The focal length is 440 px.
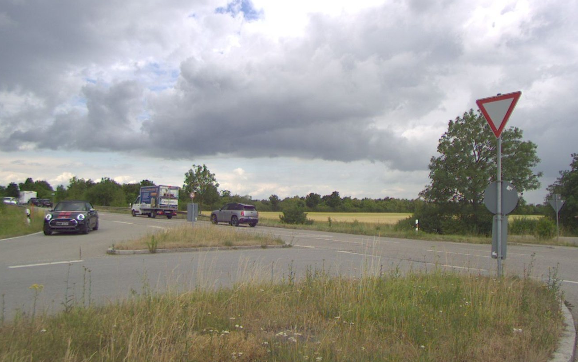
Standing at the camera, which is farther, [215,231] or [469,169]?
[469,169]

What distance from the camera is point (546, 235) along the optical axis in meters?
26.4

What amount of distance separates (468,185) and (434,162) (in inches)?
155

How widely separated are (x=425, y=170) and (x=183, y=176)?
34261mm

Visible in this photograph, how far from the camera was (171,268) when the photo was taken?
893cm

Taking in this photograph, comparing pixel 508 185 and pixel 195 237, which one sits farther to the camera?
pixel 508 185

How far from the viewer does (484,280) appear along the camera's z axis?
7.44 m

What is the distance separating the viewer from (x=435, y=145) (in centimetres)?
3186

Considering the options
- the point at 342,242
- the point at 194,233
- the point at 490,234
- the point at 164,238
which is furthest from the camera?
the point at 490,234

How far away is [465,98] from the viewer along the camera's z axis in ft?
27.3

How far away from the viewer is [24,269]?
27.4ft

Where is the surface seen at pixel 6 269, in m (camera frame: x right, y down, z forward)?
(-5.65, 1.70, 8.45)

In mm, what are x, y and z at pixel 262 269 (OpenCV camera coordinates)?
(-561, 1781, 9093)

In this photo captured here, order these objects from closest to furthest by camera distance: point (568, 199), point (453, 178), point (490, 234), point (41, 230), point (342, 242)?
point (342, 242), point (41, 230), point (490, 234), point (453, 178), point (568, 199)

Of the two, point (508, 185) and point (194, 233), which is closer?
point (194, 233)

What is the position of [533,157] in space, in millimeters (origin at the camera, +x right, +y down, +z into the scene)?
(16567, -1529, 30403)

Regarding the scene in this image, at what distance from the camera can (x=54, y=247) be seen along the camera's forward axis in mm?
12373

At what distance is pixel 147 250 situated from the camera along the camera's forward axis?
11807 mm

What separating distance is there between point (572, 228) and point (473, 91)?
38.4 meters

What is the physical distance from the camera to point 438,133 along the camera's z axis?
107ft

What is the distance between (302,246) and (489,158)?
67.3ft

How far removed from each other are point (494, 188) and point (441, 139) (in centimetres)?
471

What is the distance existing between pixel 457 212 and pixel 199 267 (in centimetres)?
2664
